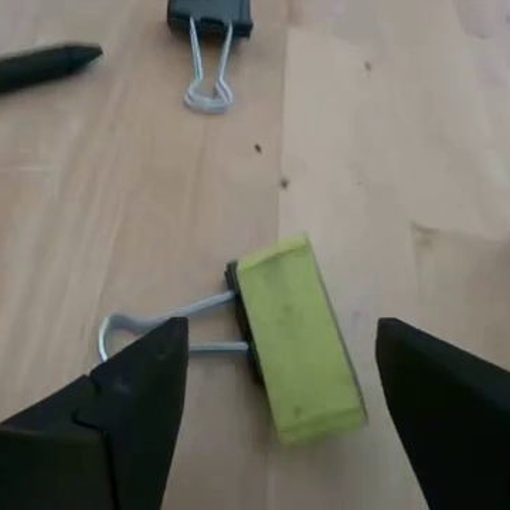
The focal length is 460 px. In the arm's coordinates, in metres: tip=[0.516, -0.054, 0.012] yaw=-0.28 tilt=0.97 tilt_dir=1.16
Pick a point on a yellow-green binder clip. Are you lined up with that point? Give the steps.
Yellow-green binder clip: pixel (296, 337)
Going straight down, the gripper lands at: (281, 335)
Gap right in the image: about 0.002 m
Gap up in the image: about -0.001 m
Image right, in the arm's axes = (cos(yaw), sin(yaw)) = (cos(-0.28), sin(-0.28)) = (0.961, -0.276)
Image up, in the arm's axes = (-sin(yaw), cos(yaw)) = (0.276, 0.961)
Move = gap right * image right + gap up * image up = 0.002 * (0.961, -0.276) + (-0.001) * (0.276, 0.961) = (0.002, -0.002) m
New position = tip + move = (0.516, -0.054) + (0.002, -0.002) = (0.518, -0.056) m
Length of the move = sqrt(0.002^2 + (-0.002)^2) = 0.003 m
Lined up (within 0.02 m)? 0.003 < 0.02, so yes
